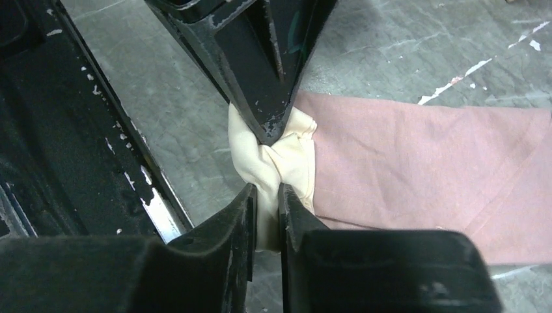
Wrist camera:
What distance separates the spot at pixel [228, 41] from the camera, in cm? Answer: Approximately 9 cm
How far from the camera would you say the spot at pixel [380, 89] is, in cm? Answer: Approximately 18 cm
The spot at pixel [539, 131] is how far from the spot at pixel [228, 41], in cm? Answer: Approximately 20 cm
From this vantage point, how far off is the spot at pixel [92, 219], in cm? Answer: Approximately 14 cm
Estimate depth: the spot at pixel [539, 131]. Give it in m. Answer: Approximately 0.18 m
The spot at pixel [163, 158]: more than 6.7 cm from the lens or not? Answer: Yep
